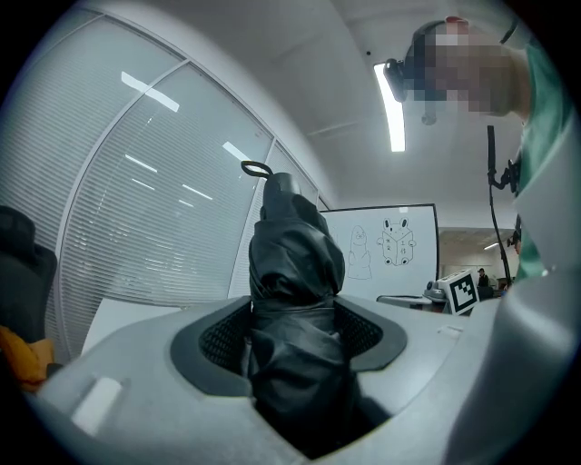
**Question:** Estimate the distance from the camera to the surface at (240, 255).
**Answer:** 104.5cm.

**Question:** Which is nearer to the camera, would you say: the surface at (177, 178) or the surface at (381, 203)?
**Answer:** The surface at (177, 178).

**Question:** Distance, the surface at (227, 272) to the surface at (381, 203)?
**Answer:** 317.5cm.

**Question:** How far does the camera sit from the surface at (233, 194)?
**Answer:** 98.9cm.

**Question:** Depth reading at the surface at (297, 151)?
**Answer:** 171.8cm.

